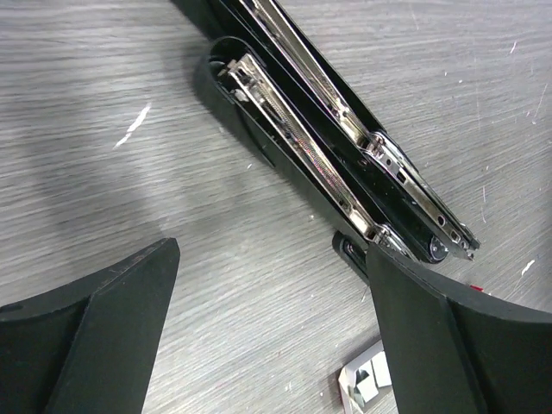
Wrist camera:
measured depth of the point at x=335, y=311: 23.5 cm
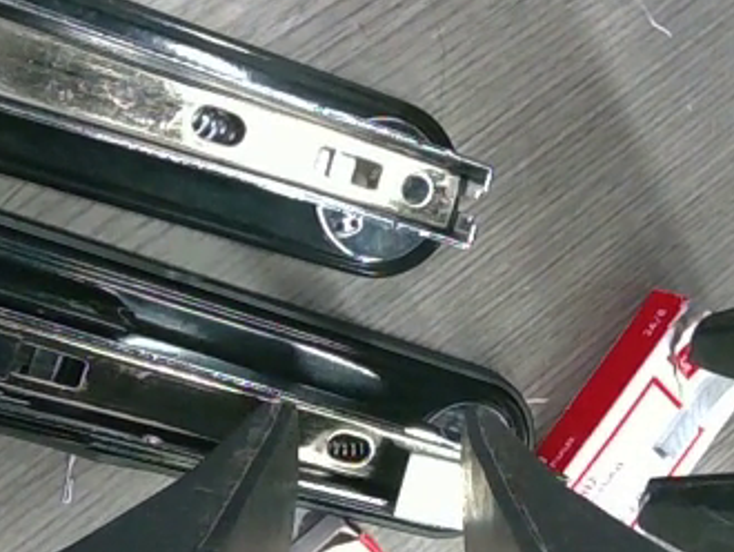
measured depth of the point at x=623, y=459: 21.2 cm
